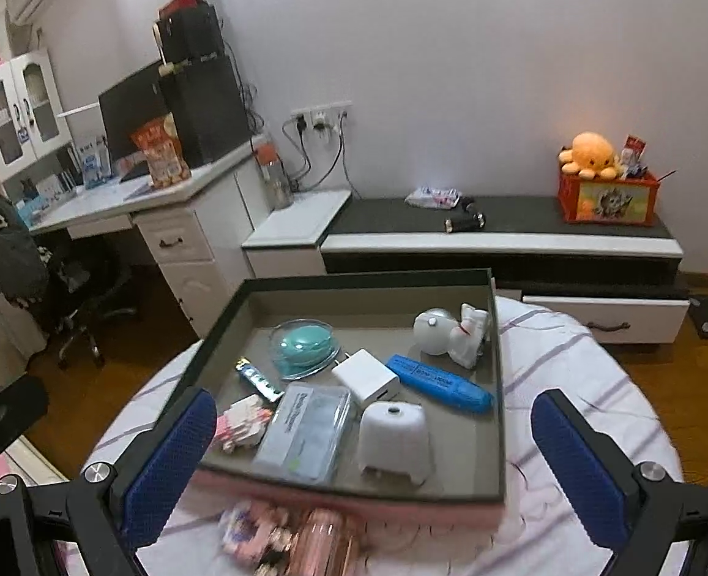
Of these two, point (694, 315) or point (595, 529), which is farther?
point (694, 315)

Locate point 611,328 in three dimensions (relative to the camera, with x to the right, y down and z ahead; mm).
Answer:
(816, 132, 995)

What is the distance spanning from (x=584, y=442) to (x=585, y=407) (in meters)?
0.245

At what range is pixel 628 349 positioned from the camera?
1.044 metres

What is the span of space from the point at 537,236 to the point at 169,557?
1129 mm

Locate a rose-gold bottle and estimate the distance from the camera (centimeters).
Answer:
[319, 559], 19.5 centimeters

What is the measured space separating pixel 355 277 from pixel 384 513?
244mm

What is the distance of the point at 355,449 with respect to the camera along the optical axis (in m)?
0.291

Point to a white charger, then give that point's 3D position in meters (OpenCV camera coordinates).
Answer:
[365, 378], at (0.010, 0.078, 0.322)

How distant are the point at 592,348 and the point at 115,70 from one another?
2.156 m

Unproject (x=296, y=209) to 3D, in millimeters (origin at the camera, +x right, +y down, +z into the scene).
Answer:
(-224, -303, 1428)

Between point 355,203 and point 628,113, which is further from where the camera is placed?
point 355,203

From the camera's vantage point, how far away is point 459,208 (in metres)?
1.231

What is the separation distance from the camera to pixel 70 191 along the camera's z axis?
1722mm

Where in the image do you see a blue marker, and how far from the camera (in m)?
(440, 381), 0.311 m

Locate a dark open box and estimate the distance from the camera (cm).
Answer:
(501, 387), 25.1 cm

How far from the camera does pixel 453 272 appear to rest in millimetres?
370

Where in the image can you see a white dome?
[396, 439]

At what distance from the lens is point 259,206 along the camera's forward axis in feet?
4.569

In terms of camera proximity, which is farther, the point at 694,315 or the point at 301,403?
the point at 694,315

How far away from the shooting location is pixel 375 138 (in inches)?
51.77

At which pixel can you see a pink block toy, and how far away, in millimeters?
(249, 531), 226 millimeters

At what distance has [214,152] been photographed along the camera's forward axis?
120.5 cm
